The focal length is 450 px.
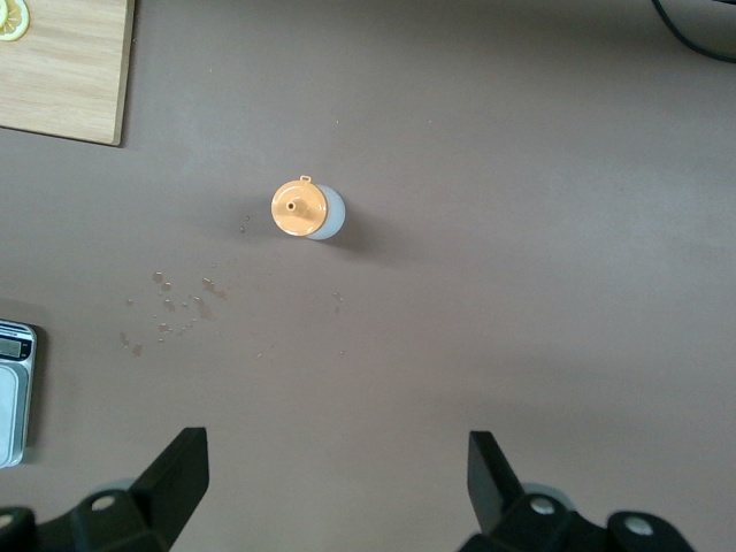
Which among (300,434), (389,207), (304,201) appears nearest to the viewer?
(304,201)

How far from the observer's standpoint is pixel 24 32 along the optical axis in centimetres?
55.0

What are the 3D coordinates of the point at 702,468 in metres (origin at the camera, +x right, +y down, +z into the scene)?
(0.458, 0.264, 0.611)

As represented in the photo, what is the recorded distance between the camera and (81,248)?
597 millimetres

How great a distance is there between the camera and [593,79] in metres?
0.559

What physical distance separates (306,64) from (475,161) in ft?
0.816

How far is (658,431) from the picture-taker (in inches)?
23.90

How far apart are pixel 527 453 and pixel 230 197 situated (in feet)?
1.752

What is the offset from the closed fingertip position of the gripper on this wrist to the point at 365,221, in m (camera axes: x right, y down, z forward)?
(0.003, -0.134, 0.422)

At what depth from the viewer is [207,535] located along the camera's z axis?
2.101 feet

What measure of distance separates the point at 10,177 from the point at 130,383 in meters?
0.318

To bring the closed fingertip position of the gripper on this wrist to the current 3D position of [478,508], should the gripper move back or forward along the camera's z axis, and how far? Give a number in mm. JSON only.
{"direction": "back", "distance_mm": 32}

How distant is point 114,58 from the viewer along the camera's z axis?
0.553m

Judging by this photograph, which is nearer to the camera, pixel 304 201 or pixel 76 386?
pixel 304 201

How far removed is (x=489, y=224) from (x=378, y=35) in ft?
0.915

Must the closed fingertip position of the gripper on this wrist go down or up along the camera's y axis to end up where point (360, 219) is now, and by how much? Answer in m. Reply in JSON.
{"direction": "up", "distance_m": 0.137}

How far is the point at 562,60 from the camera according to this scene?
0.557m

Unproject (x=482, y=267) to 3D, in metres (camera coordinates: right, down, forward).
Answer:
(0.147, -0.014, 0.589)

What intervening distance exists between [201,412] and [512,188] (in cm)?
52.1

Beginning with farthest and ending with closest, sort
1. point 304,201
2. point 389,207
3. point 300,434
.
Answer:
point 300,434 > point 389,207 > point 304,201

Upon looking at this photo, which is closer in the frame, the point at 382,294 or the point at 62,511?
the point at 382,294

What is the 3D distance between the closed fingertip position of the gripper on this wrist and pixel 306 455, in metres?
0.503

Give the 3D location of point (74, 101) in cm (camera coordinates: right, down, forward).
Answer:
(-37.7, -22.4, 56.0)

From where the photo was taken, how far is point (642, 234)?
22.79 inches

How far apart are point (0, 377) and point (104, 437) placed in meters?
0.152

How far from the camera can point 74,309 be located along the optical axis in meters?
0.607
